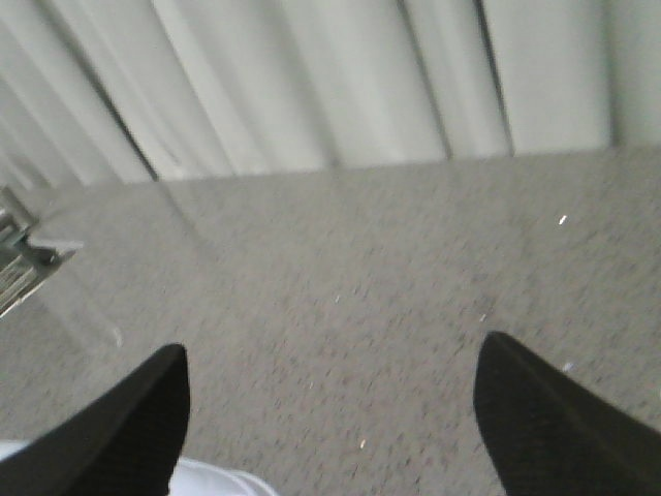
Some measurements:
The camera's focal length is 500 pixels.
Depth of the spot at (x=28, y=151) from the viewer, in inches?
Close to 45.2 in.

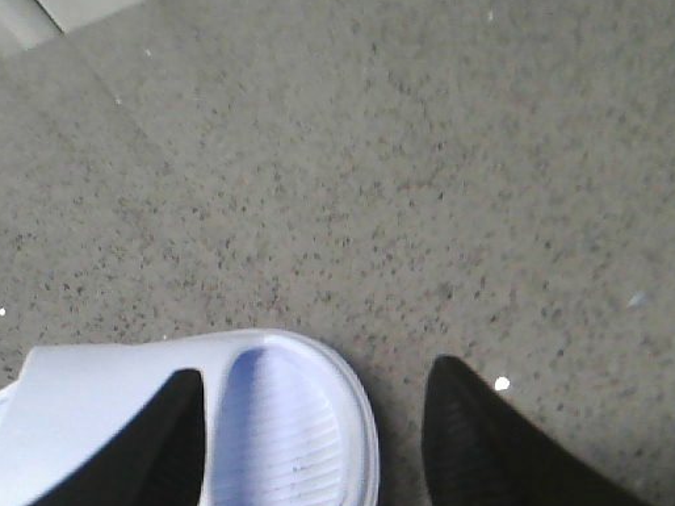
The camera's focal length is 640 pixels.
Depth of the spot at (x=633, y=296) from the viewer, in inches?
Close to 9.0 in.

